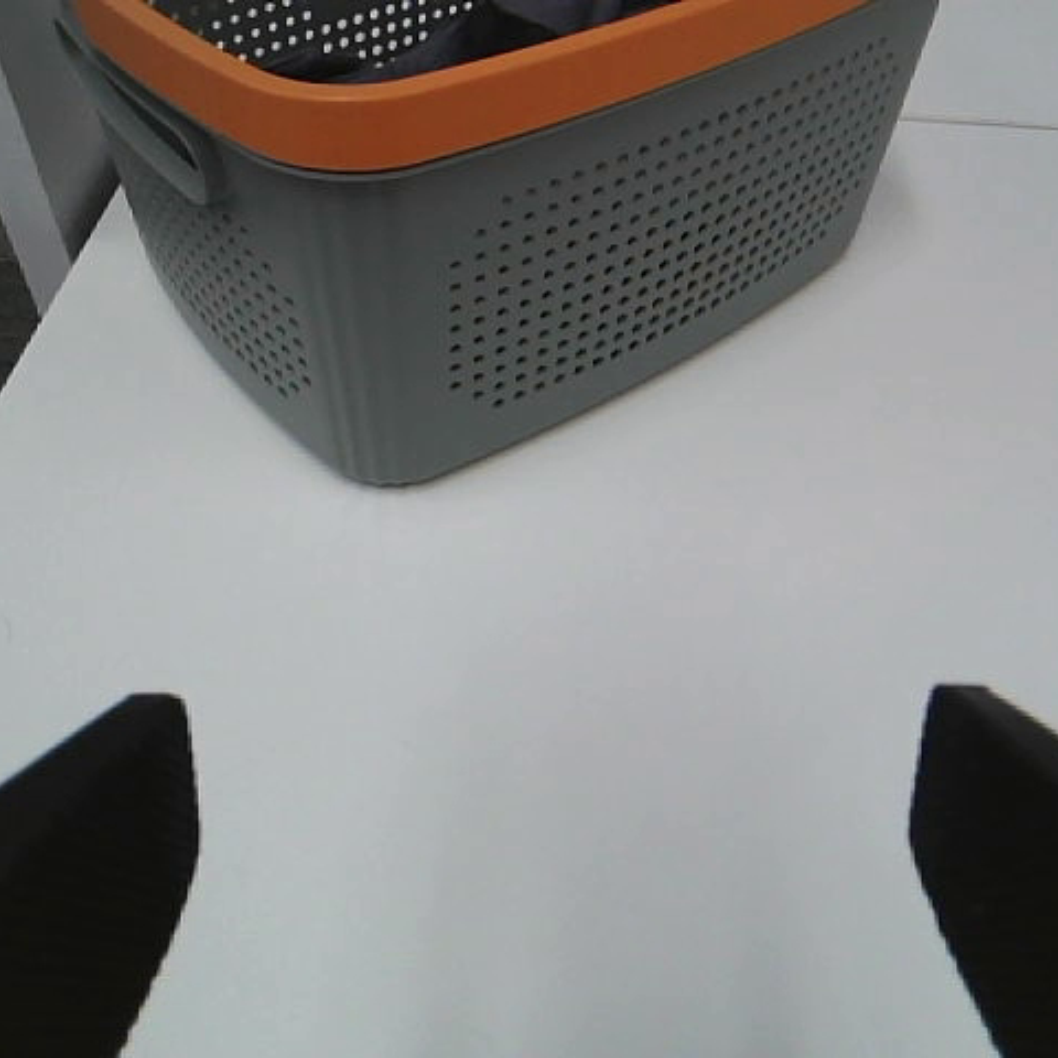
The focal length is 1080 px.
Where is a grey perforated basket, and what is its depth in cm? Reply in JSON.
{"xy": [437, 309], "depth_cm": 39.6}
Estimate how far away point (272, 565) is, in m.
0.444
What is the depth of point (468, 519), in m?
0.465
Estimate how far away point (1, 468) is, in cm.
47.4
